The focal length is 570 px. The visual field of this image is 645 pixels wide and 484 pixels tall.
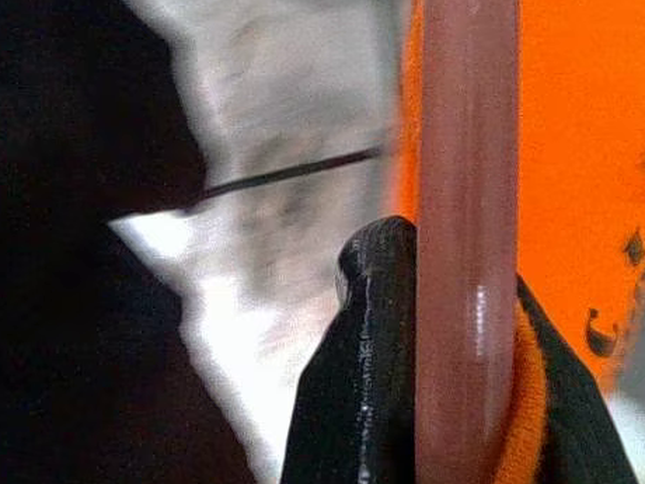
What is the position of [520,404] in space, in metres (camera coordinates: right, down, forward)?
(0.021, 0.017, 0.058)

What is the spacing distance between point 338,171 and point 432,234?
843mm

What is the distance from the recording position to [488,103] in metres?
0.06

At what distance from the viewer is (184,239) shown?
0.88 meters

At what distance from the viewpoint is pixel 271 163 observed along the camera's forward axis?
0.92 metres

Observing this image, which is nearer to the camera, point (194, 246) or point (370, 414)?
point (370, 414)

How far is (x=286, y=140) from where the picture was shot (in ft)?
3.06

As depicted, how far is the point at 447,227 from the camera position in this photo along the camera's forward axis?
59mm

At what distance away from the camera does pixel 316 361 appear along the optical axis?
0.07m

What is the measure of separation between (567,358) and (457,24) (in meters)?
0.04

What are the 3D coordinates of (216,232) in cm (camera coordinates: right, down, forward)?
(-15.8, -1.5, 87.6)

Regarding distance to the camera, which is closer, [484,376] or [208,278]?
[484,376]

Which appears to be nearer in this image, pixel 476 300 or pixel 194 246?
pixel 476 300

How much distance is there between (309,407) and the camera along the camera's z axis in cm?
6.1

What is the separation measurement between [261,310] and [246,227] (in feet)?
0.44

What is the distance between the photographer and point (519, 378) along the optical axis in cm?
6.0

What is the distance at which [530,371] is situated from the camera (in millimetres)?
60

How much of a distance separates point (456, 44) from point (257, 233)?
81.4 cm

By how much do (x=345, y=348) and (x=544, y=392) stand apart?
0.072 feet

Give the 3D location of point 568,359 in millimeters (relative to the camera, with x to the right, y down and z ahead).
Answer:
(29, 14, 64)

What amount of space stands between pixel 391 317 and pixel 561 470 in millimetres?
24
